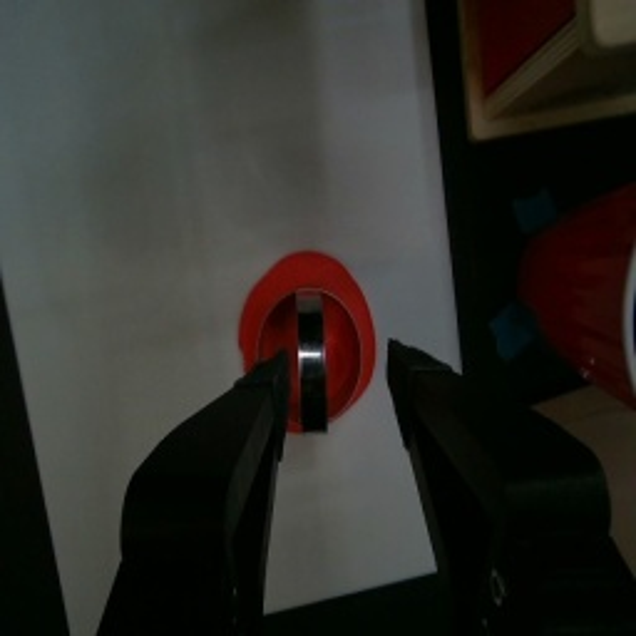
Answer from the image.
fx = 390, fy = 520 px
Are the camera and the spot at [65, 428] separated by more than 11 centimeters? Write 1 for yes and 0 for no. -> 1
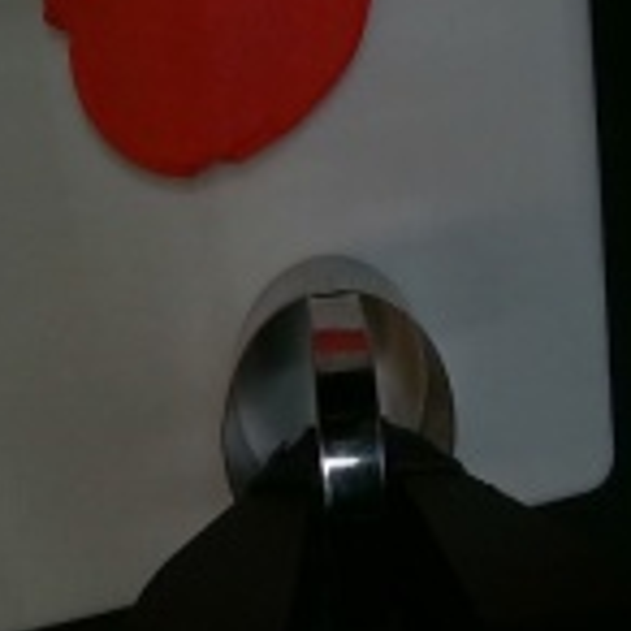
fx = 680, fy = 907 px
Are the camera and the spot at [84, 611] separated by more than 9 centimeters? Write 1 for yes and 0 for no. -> 1
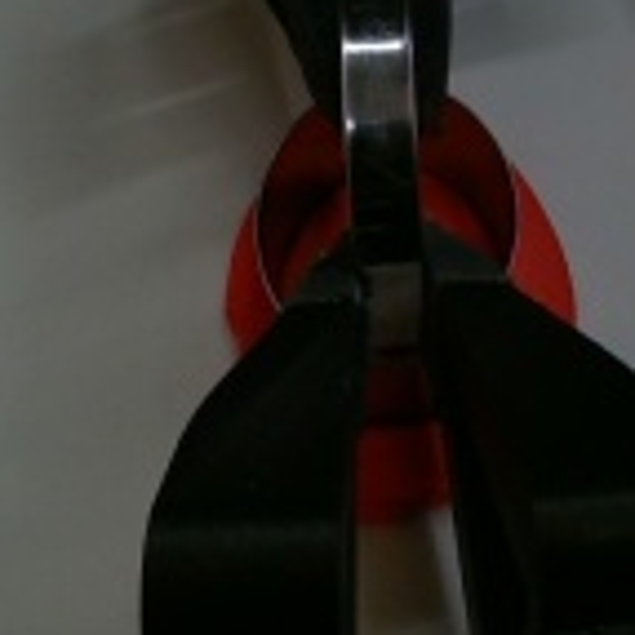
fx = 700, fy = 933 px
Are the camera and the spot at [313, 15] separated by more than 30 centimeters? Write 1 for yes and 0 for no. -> 0
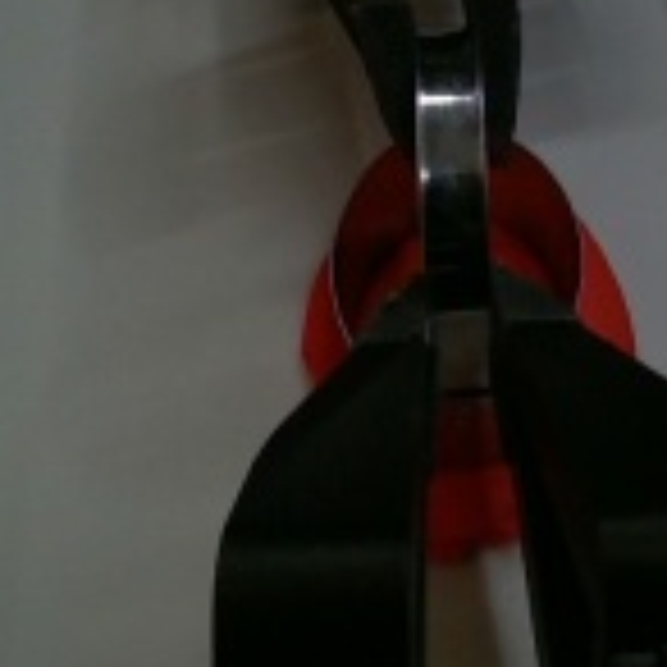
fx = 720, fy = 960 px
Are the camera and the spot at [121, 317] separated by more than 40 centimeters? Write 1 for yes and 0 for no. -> 0
